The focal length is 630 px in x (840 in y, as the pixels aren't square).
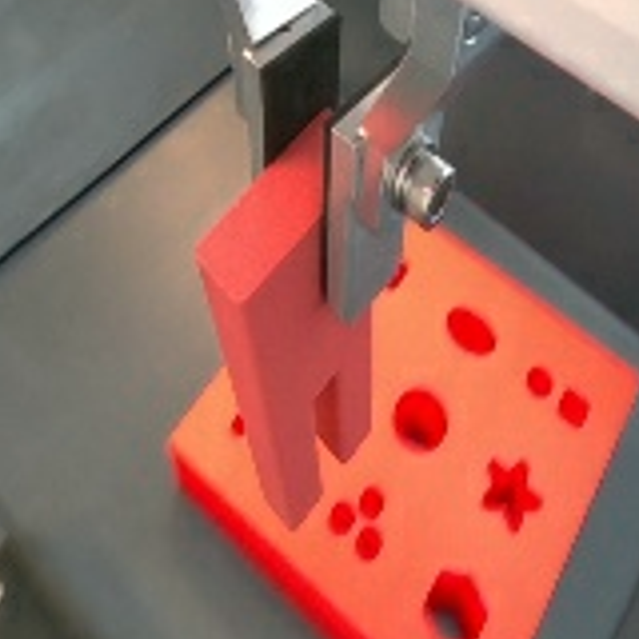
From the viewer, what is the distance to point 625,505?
17.56 inches

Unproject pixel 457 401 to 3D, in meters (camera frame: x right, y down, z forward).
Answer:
(0.092, 0.042, 0.421)

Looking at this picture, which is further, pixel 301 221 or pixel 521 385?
pixel 521 385

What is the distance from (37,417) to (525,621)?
0.353 metres

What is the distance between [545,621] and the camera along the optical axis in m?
0.406

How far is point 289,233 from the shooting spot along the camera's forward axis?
13.4 cm

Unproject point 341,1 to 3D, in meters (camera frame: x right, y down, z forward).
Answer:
(0.020, -0.219, 0.587)

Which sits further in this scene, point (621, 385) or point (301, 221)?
point (621, 385)

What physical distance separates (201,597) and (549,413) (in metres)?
0.249

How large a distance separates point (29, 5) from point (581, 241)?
0.488 meters

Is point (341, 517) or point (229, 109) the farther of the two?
point (229, 109)

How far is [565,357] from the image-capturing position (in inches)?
17.35

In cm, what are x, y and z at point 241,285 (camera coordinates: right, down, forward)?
(-1.6, -0.5, 13.1)

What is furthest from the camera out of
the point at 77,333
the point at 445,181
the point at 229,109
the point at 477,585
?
the point at 229,109

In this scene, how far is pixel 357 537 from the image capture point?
0.376m

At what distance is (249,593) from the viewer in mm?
405

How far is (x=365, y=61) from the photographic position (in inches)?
23.40

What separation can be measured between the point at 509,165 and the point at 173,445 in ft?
1.092

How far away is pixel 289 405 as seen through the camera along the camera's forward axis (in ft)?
0.541

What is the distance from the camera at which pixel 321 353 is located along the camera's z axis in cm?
16.4

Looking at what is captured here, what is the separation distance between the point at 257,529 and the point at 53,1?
1.313 feet

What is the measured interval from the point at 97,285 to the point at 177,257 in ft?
0.224

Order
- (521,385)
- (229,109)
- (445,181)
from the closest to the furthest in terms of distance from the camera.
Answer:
1. (445,181)
2. (521,385)
3. (229,109)
